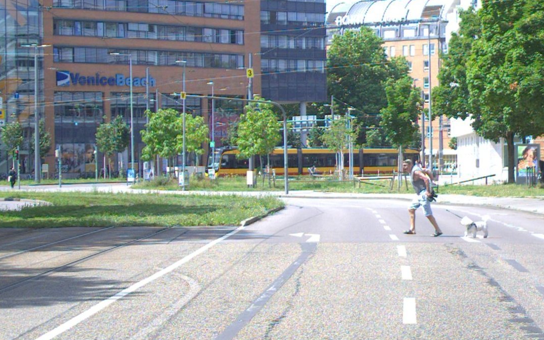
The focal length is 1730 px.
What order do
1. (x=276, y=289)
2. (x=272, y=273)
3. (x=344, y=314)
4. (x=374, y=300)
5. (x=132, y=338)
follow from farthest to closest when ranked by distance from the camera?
(x=272, y=273) > (x=276, y=289) > (x=374, y=300) > (x=344, y=314) > (x=132, y=338)

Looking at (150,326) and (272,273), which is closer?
(150,326)

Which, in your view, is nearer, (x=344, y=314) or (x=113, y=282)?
(x=344, y=314)

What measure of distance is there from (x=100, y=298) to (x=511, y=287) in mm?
5203

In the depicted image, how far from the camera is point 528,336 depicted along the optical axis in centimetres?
1558

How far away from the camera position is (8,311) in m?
18.4

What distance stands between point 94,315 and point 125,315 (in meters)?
0.31

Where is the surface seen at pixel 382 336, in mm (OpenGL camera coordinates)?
(991, -1481, -15407)

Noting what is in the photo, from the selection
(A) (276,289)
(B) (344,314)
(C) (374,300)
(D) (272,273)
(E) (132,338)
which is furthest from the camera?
(D) (272,273)

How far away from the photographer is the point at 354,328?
16246mm

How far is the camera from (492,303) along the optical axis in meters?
19.1

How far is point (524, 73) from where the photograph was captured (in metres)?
67.7

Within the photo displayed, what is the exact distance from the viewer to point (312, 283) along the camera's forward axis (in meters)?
22.3

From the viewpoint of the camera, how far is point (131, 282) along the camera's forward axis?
22.7m

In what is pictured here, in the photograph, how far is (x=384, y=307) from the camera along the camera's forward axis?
61.3 feet

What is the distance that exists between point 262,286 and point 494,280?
342 centimetres

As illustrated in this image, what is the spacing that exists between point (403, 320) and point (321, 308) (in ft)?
4.97

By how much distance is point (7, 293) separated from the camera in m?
21.0

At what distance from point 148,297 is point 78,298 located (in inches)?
31.2

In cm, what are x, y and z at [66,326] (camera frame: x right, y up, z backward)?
(-198, -150, -1674)

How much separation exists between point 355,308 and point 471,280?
5120 mm

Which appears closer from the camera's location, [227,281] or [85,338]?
[85,338]

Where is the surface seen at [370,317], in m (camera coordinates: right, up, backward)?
(0.99, -1.48, -17.33)
